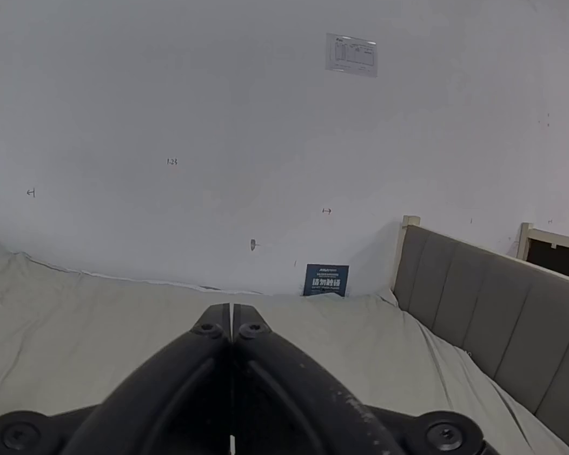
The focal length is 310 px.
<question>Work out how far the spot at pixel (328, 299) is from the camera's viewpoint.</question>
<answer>around 1.171 metres</answer>
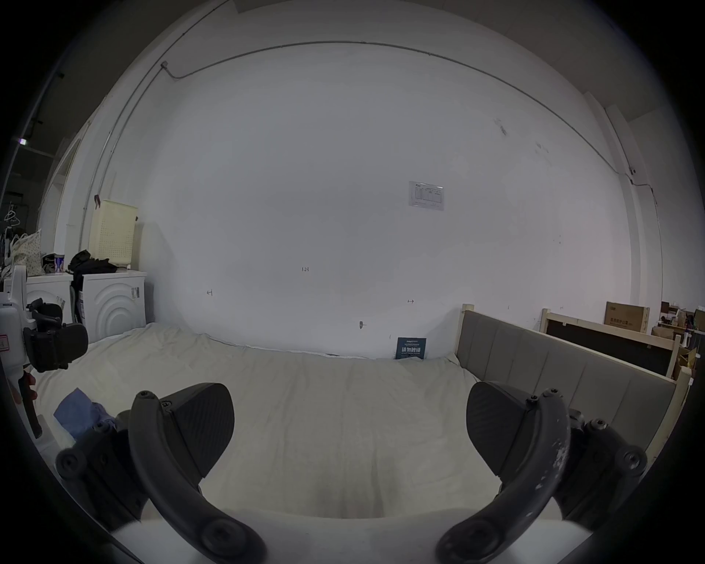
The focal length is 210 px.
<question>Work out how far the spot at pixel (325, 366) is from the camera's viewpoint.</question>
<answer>around 0.950 metres</answer>
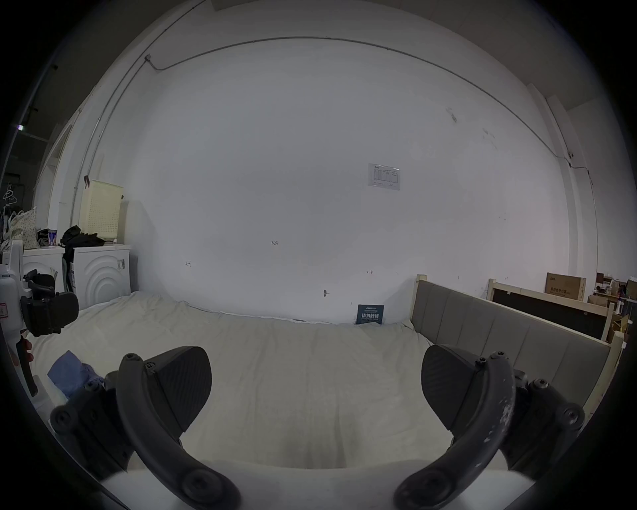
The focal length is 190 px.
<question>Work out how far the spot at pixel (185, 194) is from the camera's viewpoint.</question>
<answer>around 1.120 metres</answer>
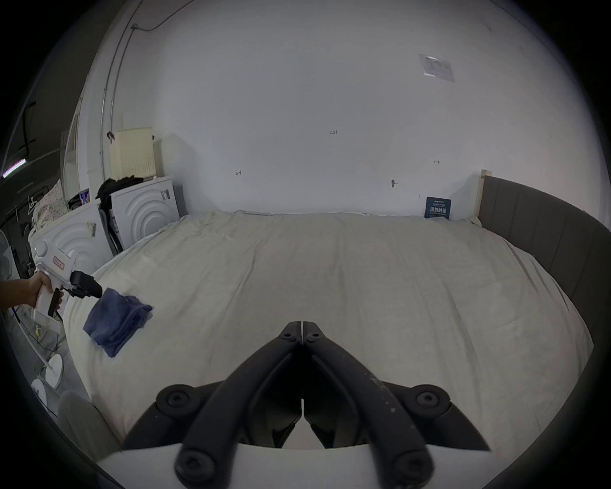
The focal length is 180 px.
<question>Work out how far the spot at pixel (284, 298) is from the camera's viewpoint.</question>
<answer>around 0.387 metres</answer>
